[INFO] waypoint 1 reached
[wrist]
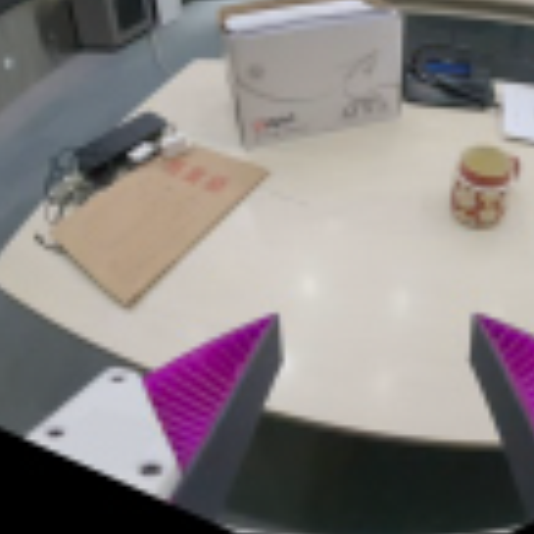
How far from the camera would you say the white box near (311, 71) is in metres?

About 0.679 meters.

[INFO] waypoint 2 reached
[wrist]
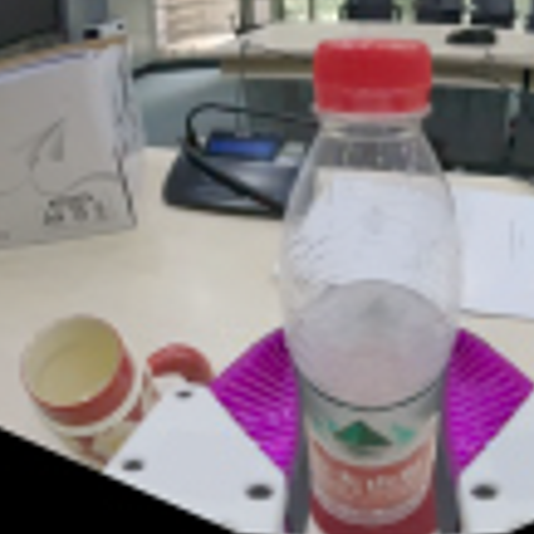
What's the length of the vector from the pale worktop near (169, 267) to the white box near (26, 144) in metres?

About 0.227 meters.

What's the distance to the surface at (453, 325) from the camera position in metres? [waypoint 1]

About 0.474 meters.

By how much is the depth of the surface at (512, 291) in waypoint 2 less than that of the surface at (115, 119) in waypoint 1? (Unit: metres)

2.207 meters.

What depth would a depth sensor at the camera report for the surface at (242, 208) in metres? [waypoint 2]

About 0.533 meters.

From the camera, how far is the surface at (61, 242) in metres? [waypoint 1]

About 0.650 meters.

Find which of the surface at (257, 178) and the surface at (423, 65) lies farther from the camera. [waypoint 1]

The surface at (423, 65).

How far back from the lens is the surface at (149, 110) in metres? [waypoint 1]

About 0.952 meters.

